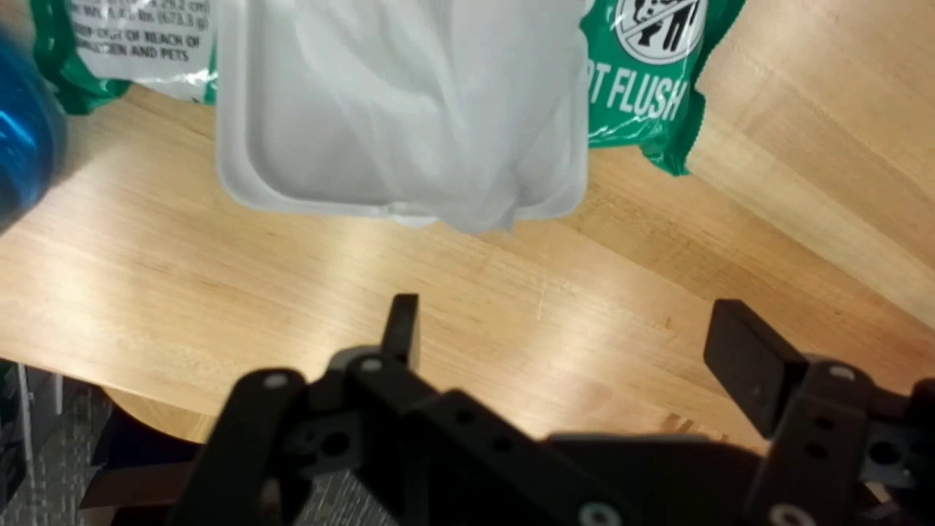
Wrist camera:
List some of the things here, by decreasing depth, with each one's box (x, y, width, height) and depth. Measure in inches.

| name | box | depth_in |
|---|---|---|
| brown cardboard box | [79, 462, 113, 64] | 47.0 |
| green wipes package | [581, 0, 162, 175] | 6.9 |
| green wipes package | [31, 0, 186, 114] | 6.1 |

